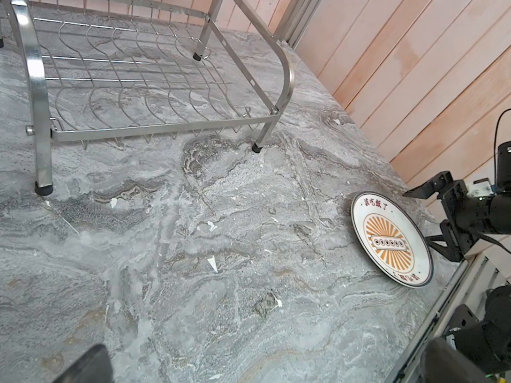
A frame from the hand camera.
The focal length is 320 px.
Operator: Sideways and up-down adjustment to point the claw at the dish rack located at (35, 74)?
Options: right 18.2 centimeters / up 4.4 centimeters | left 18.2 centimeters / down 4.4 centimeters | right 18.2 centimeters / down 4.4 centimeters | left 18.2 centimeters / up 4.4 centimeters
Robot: left 18.2 centimeters / up 4.4 centimeters
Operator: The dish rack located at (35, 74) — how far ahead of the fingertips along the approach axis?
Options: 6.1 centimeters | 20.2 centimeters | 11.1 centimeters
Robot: 20.2 centimeters
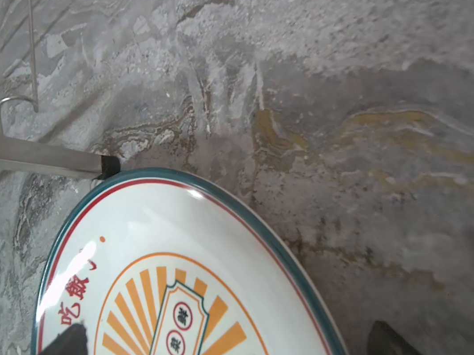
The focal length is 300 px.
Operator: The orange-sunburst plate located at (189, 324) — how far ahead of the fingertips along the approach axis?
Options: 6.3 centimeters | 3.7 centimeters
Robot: 3.7 centimeters
